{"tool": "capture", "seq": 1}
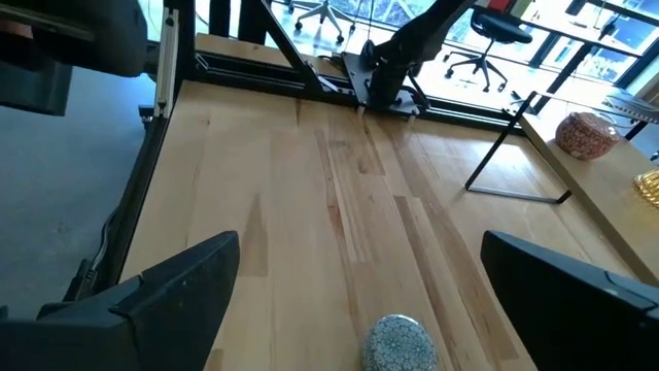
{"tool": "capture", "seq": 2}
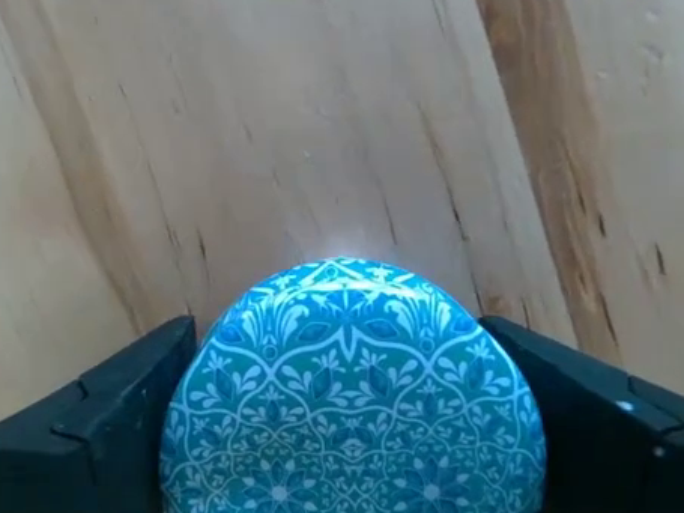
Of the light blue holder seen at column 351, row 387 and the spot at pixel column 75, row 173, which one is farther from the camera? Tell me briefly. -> Looks like the spot at pixel column 75, row 173.
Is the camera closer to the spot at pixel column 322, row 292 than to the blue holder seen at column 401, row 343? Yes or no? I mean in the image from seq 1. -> no
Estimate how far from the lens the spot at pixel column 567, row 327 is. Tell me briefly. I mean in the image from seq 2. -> I'd say 10.6 centimetres.
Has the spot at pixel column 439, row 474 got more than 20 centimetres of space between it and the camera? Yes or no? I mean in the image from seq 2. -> no
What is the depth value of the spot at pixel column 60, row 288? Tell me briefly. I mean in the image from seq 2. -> About 10.5 centimetres from the camera.
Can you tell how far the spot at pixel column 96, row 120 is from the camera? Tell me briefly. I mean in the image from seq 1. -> 153.9 centimetres.
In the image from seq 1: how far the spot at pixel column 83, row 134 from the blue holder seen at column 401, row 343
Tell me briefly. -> That's roughly 169.8 centimetres.
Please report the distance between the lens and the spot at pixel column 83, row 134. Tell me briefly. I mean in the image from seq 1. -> The camera is 146.0 centimetres from the spot at pixel column 83, row 134.
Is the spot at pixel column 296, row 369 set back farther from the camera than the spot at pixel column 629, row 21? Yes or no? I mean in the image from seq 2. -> no
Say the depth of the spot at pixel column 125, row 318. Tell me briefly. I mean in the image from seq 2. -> About 10.6 centimetres from the camera.
